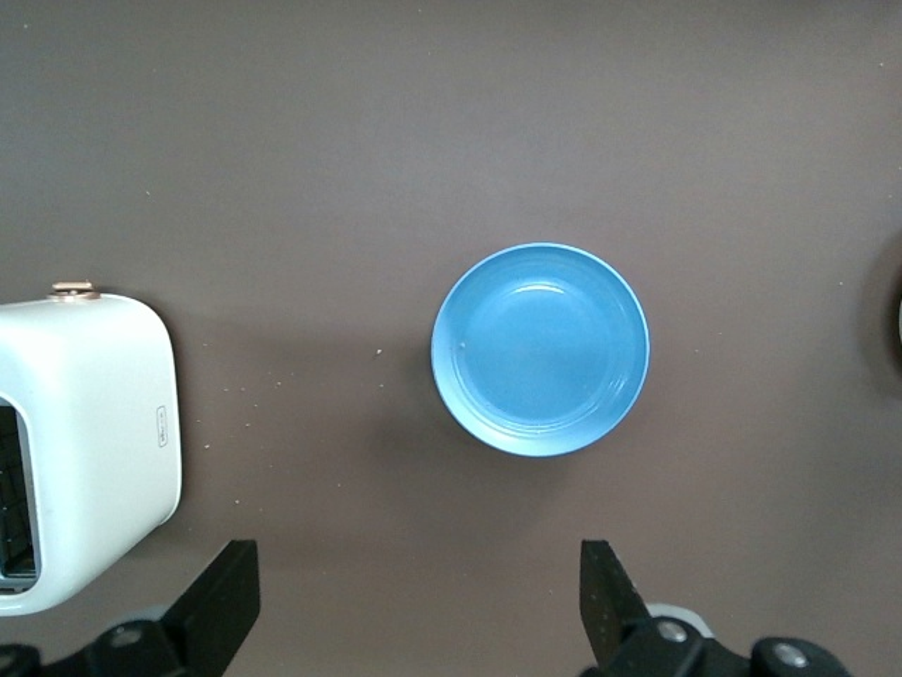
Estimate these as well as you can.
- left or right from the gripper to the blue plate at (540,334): right
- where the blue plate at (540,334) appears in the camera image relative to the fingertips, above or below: above
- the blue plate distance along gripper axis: 13.9 inches
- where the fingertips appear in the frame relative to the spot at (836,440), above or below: below
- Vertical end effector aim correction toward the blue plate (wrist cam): up
